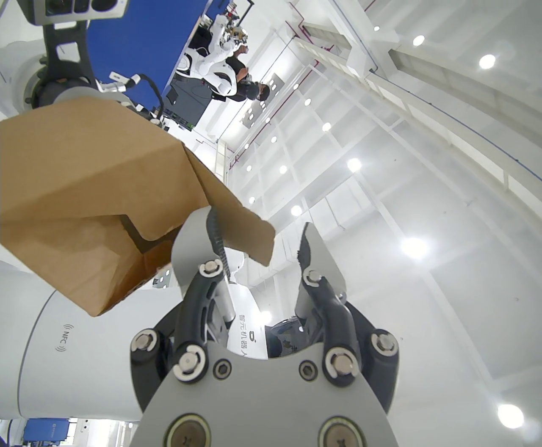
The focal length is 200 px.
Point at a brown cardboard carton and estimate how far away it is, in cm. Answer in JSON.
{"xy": [93, 182], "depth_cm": 7.9}
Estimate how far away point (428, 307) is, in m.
2.93
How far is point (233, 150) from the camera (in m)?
8.31
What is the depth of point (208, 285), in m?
0.08
